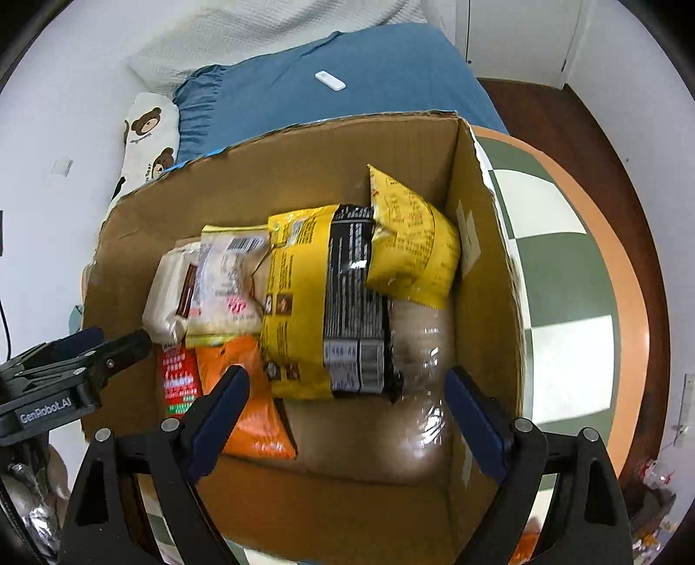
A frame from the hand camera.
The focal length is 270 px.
What's nearer the camera in this picture, point (249,222) or point (471,370)?
[A] point (249,222)
[B] point (471,370)
B
Given 0.3 m, is point (453,115) nearer the camera than that?
[A] Yes
[B] No
A
Give me the range from the camera to point (263,360).
[A] 0.20 m
[B] 0.09 m
A
